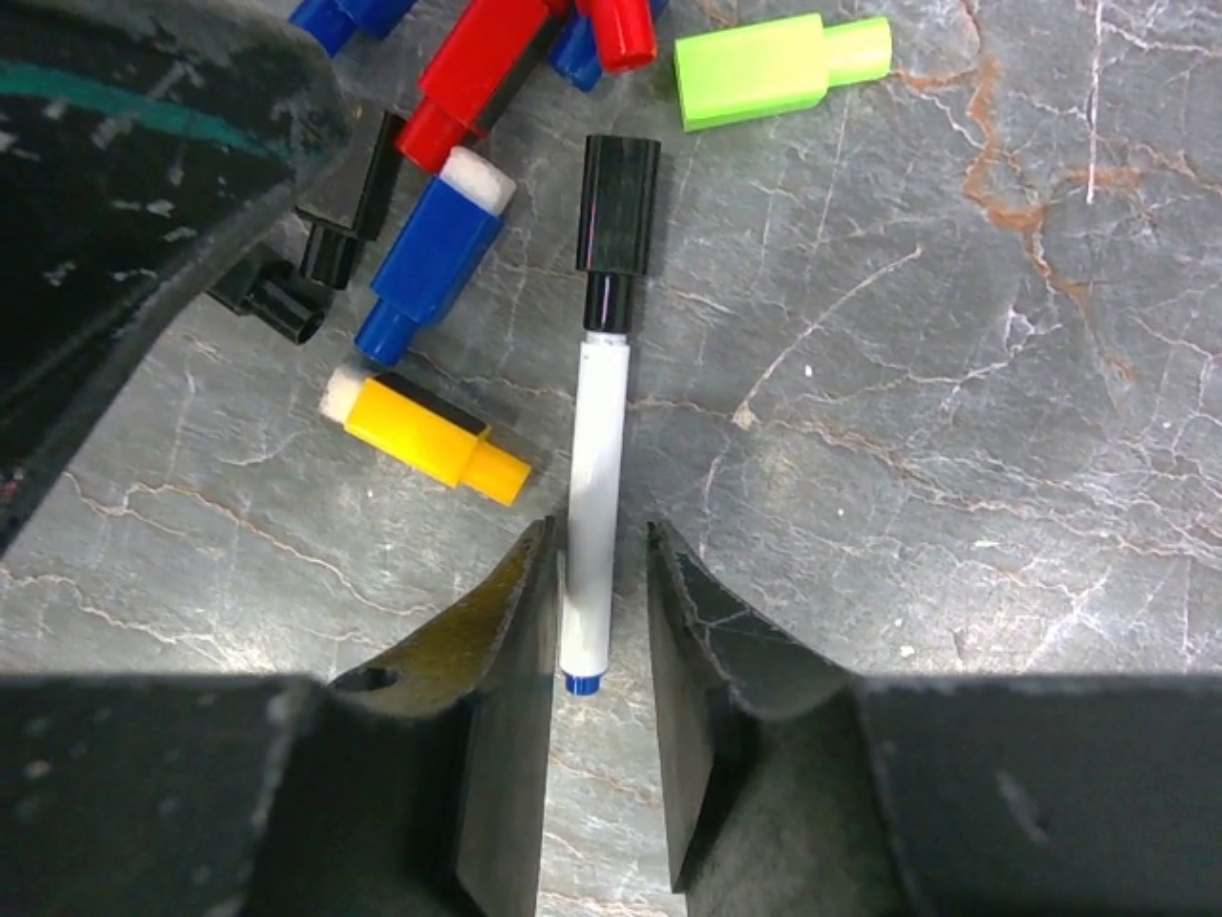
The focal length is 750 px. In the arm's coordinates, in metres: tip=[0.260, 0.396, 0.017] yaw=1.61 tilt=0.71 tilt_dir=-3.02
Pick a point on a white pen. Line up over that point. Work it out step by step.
White pen: at (621, 163)
Spot straight below the gripper: (601, 545)
Gap right in the image ≈ 0.004 m
Gap up in the image ≈ 0.070 m
Image right, in the arm's axes = (cos(yaw), sin(yaw)) = (cos(1.61), sin(1.61)) = (-0.039, 0.999)
Image up, in the arm's axes = (-sin(yaw), cos(yaw)) = (-0.999, -0.039)
Move = gap right · image right + gap up · image up = 0.004 · (-0.039, 0.999) + 0.070 · (-0.999, -0.039) = (-0.070, 0.001) m
Goal = tip + move = (0.260, 0.396) + (-0.070, 0.001) = (0.190, 0.397) m
Length of the move = √((-0.070)² + 0.001²) = 0.070 m
Already lined up (within 0.02 m)? 0.070 ≥ 0.02, so no
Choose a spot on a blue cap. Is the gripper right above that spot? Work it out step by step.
Blue cap: at (579, 686)
Spot straight below the gripper: (601, 545)
Gap right in the image ≈ -0.004 m
Gap up in the image ≈ -0.031 m
Image right, in the arm's axes = (cos(yaw), sin(yaw)) = (cos(1.61), sin(1.61)) = (-0.039, 0.999)
Image up, in the arm's axes = (-sin(yaw), cos(yaw)) = (-0.999, -0.039)
Move = gap right · image right + gap up · image up = -0.004 · (-0.039, 0.999) + (-0.031) · (-0.999, -0.039) = (0.031, -0.003) m
Goal = tip + move = (0.260, 0.396) + (0.031, -0.003) = (0.291, 0.393) m
Length of the move = √(0.031² + (-0.003)²) = 0.031 m
Lined up (within 0.02 m)? 0.031 ≥ 0.02, so no
